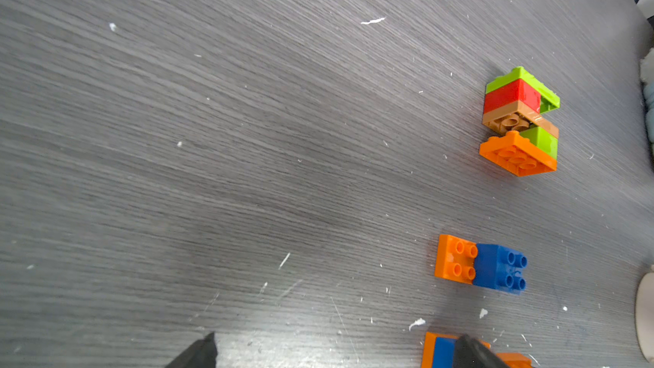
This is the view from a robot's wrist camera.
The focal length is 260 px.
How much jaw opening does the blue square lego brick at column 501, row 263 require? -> 3.6 cm.
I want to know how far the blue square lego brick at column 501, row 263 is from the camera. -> 19.5 cm.
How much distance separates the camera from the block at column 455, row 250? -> 19.5 cm.
